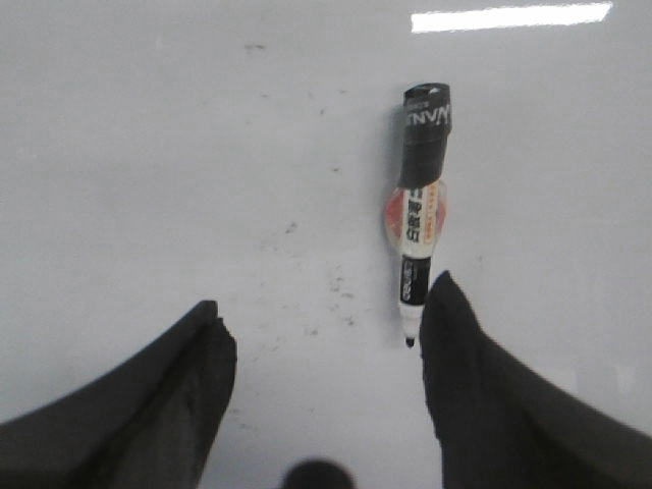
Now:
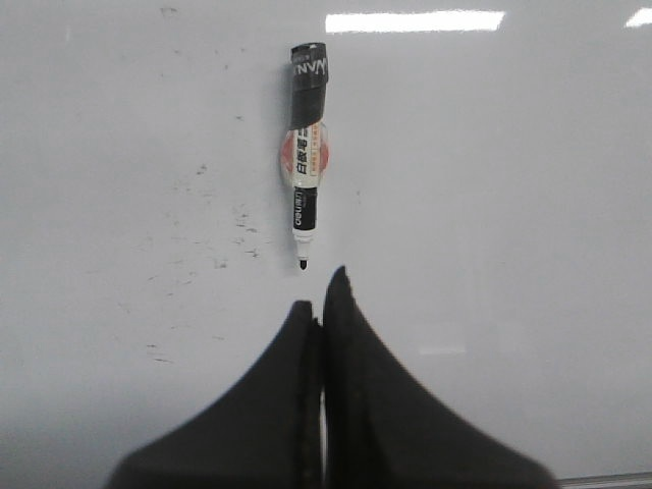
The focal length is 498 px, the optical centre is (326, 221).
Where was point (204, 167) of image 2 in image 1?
[294, 225]
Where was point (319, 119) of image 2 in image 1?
[437, 178]
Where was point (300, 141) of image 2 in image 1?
[412, 203]
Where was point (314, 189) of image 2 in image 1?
[427, 260]
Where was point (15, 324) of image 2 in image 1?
hidden
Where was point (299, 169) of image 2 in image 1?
[409, 236]
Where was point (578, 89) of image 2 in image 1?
out of view
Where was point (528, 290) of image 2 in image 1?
out of view
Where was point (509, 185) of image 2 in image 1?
out of view
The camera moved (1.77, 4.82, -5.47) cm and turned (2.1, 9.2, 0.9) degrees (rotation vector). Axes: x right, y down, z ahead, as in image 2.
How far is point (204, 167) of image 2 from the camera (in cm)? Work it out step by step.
Match in image 1: (294, 225)
Lens distortion: small
Without the rotation = (294, 225) rotated by (-2.1, -9.2, -0.9) degrees = (212, 245)
Parallax in y = 245 - 167 = 78 px
Pixels from centre = 245 - 221 = 24 px
Depth = (focal length * move down - pixels from centre * move ahead) / parallax = (498 * 4.82 - 24 * (-5.47)) / 78 = (2400.36 - (-131.28)) / 78 = 2531.64 / 78 = 32.5 cm
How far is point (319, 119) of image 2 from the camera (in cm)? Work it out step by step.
Match in image 1: (437, 178)
Lens distortion: small
Without the rotation = (437, 178) rotated by (-2.1, -9.2, -0.9) degrees = (355, 196)
Parallax in y = 196 - 119 = 77 px
Pixels from centre = 196 - 221 = -25 px
Depth = (focal length * move down - pixels from centre * move ahead) / parallax = (498 * 4.82 - (-25) * (-5.47)) / 77 = (2400.36 - 136.75) / 77 = 2263.61 / 77 = 29.4 cm
